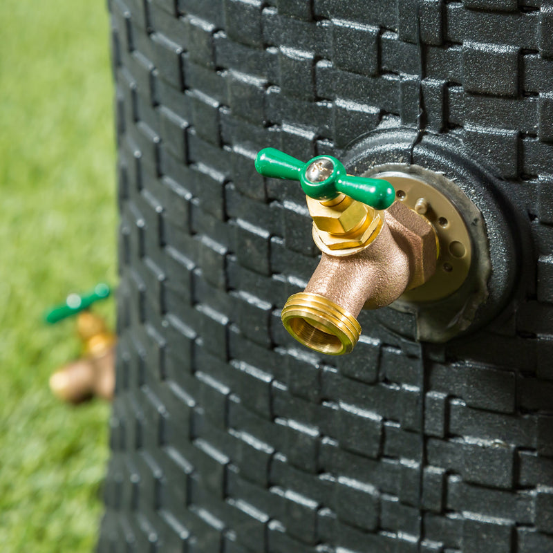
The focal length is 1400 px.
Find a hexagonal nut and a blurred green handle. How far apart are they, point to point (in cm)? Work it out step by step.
Hexagonal nut: at (414, 241), depth ≈ 51.3 cm
Blurred green handle: at (77, 303), depth ≈ 89.1 cm
Difference across the image ≈ 18.0 cm
Depth difference = 89.1 - 51.3 = 37.8 cm
Straight-line distance = √(difference across the image² + depth difference²) = √(18.0² + 37.8²) = 41.9 cm
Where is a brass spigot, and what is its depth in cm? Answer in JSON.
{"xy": [350, 249], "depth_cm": 49.7}
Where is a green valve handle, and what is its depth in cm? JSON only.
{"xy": [325, 178], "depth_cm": 47.7}
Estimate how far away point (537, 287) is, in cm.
51.4
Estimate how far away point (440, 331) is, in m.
0.54
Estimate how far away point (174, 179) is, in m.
0.62
